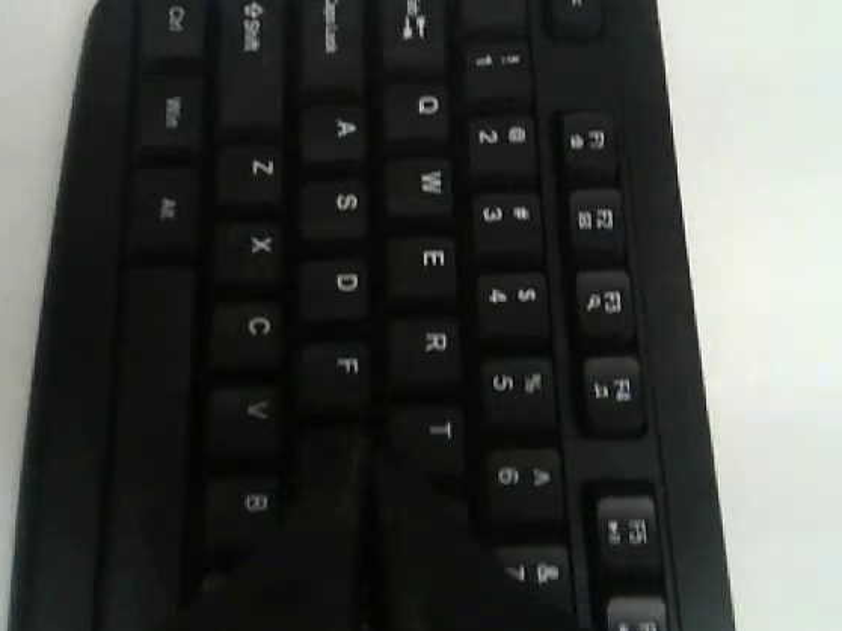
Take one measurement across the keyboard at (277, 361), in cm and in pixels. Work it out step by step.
Real span ≈ 14.1 cm
Opposite edges: (36, 361), (699, 361)
Span in pixels = 699 − 36 = 663 px
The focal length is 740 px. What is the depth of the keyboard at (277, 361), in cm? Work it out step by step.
Depth = focal length × real span ÷ span in pixels = 740 × 14.1 ÷ 663 = 15.7 cm
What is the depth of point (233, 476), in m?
0.150
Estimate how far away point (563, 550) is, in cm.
14.2
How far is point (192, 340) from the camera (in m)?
0.157
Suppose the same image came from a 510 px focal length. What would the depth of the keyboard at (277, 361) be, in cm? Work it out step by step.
Depth = focal length × real span ÷ span in pixels = 510 × 14.1 ÷ 663 = 10.8 cm
